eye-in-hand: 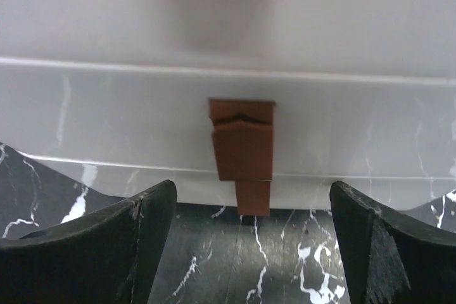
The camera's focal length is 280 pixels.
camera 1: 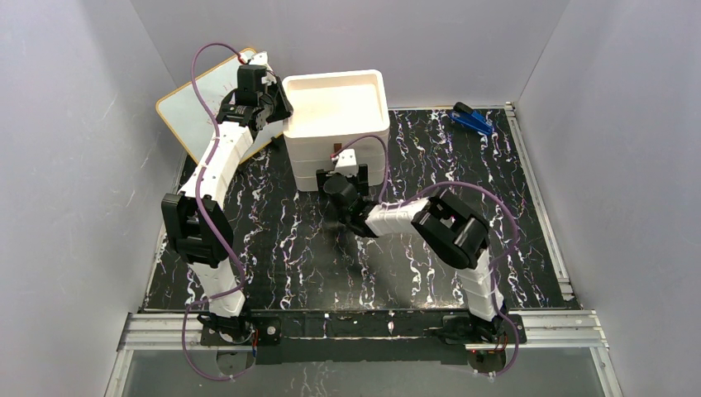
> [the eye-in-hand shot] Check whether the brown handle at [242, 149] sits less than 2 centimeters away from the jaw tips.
nope
